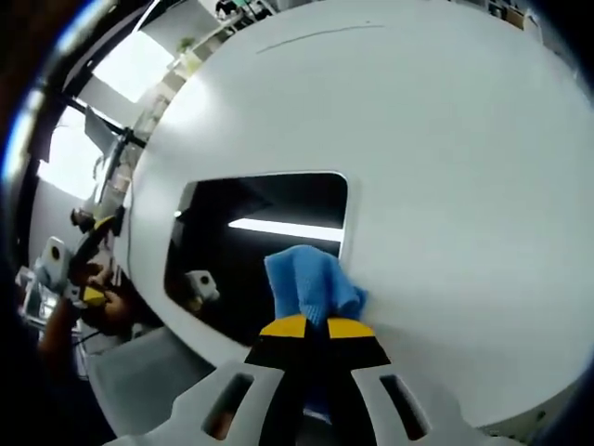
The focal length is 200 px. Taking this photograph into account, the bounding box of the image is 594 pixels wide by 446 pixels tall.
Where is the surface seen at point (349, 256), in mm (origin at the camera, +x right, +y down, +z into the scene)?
(29, 21, 136)

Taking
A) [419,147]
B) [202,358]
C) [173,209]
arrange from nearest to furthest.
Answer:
[419,147]
[202,358]
[173,209]

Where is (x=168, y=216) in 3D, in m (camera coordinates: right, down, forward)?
(-0.218, -0.018, 0.250)

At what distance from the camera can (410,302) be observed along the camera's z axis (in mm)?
112

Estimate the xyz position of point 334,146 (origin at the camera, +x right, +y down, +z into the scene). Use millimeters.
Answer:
(24, -73, 164)

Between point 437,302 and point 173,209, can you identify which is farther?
point 173,209

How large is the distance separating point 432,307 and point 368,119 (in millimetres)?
167

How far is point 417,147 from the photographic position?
13.5cm

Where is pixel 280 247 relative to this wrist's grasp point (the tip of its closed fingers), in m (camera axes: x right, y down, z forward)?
(-0.033, -0.040, 0.026)

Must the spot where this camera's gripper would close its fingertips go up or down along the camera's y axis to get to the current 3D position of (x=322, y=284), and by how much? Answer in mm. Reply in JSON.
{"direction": "up", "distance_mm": 23}

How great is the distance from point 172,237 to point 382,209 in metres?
0.26

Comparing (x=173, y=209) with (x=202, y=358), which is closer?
(x=202, y=358)

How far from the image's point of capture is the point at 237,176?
200mm

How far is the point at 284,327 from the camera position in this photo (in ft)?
0.29

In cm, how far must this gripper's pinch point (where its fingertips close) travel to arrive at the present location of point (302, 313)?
2.9

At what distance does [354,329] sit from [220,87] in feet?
1.57

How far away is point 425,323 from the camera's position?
0.10 m

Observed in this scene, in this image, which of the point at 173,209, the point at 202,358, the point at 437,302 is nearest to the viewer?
the point at 437,302

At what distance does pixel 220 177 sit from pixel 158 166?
27.3cm

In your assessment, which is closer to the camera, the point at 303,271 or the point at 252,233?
the point at 303,271

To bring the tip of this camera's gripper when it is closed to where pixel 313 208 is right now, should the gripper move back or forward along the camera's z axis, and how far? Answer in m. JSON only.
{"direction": "forward", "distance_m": 0.024}

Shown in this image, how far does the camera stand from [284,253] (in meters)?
0.12

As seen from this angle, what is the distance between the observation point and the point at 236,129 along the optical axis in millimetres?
232

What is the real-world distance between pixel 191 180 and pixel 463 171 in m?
0.32

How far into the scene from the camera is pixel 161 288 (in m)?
0.22

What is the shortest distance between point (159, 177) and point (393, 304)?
1.452 ft

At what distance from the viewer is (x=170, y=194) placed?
0.27 metres
